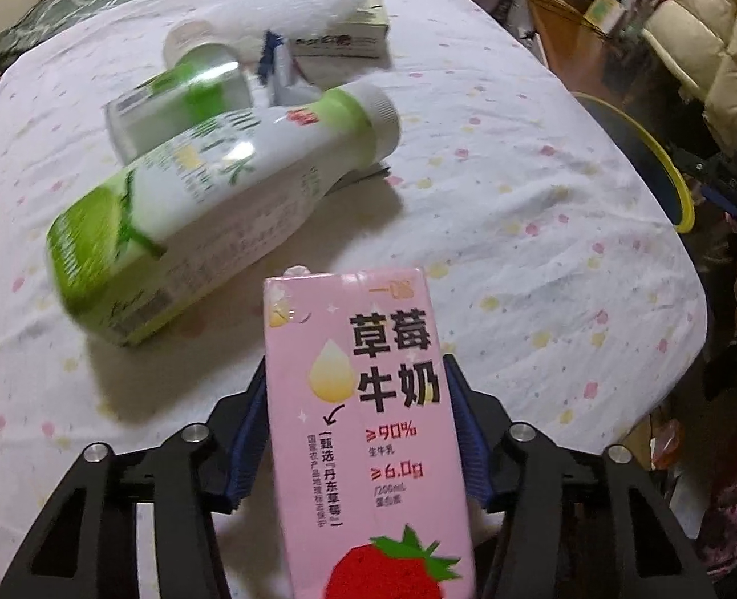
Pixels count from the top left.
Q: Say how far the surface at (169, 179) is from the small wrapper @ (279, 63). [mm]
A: Approximately 128 mm
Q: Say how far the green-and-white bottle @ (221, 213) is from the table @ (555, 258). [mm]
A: Approximately 161 mm
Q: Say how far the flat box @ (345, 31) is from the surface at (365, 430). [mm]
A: Approximately 260 mm
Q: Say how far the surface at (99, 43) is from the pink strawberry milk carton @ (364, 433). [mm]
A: Approximately 464 mm
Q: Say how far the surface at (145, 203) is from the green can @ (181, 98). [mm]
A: Approximately 73 mm
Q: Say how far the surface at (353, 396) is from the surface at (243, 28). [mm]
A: Approximately 249 mm
